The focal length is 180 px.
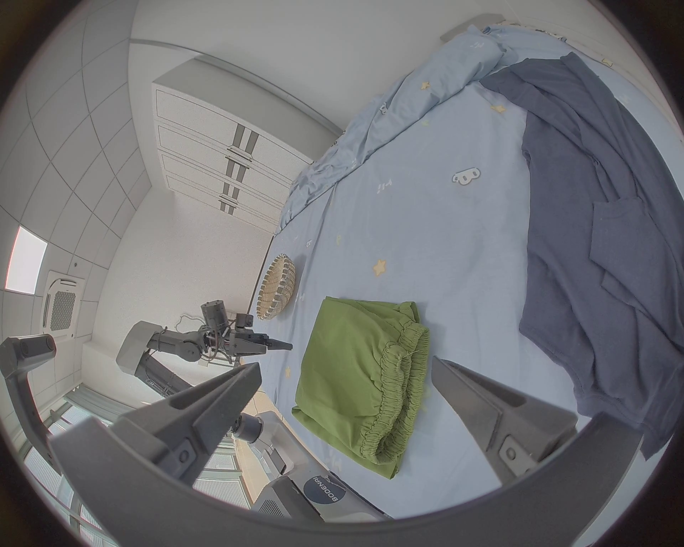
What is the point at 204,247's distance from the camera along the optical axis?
2754 millimetres

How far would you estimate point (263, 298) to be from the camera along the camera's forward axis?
0.81m

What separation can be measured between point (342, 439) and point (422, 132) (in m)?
0.68

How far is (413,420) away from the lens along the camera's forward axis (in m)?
0.19

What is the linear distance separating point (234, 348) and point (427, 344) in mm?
350

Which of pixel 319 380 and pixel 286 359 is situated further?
pixel 286 359

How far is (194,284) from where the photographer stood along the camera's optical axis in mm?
2671

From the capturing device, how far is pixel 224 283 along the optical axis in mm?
2952

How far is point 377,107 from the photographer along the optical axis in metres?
0.55

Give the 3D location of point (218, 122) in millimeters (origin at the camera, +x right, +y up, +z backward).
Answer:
(-919, 1139, -972)

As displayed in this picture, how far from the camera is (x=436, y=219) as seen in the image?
0.958 ft

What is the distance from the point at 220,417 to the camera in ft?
0.16

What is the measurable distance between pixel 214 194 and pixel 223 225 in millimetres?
993

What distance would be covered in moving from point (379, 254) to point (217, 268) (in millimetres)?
3374

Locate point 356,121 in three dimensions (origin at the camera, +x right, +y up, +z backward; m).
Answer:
(0.067, 0.682, -0.677)

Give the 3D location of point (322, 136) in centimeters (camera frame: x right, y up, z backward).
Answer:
(-16.5, 120.7, -138.1)

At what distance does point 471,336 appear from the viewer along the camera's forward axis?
0.19m

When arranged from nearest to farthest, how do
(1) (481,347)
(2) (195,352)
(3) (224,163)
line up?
1. (1) (481,347)
2. (2) (195,352)
3. (3) (224,163)

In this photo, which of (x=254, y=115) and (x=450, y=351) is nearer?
(x=450, y=351)

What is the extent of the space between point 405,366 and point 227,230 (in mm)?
3376

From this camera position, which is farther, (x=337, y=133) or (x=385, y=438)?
(x=337, y=133)

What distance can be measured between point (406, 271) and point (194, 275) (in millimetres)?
3540

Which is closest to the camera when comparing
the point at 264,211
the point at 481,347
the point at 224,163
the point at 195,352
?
the point at 481,347
